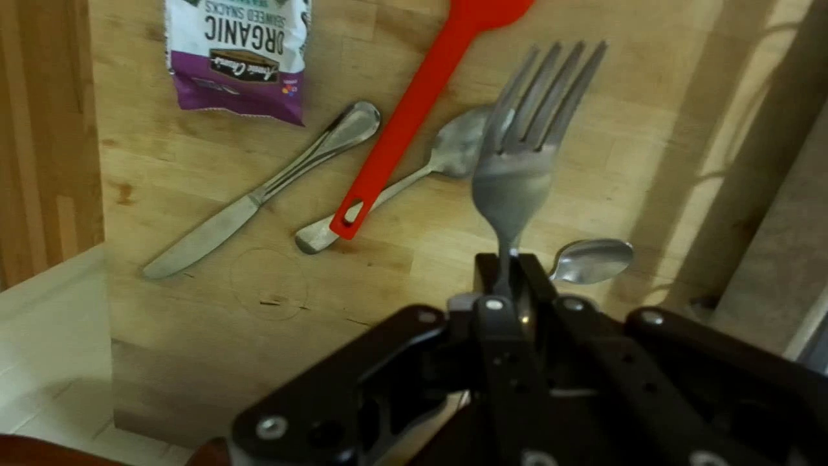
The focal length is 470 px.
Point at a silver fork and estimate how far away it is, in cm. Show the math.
Pixel: (519, 149)
Endpoints: (482, 142), (551, 168)
Apparent size = sqrt((551 - 482)^2 + (168 - 142)^2) = 74 px
Physical size ≈ 2.4 cm
Depth = focal length * physical size / apparent size = 470 * 2.4 / 74 = 15.2 cm
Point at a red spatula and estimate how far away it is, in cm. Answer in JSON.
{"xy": [421, 96], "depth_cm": 31.0}
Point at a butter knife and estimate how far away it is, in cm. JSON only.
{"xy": [354, 125], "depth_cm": 33.2}
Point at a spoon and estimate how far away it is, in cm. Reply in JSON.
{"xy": [593, 259], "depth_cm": 33.9}
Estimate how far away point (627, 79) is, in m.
0.303
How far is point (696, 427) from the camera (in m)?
0.076
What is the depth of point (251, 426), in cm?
8.4
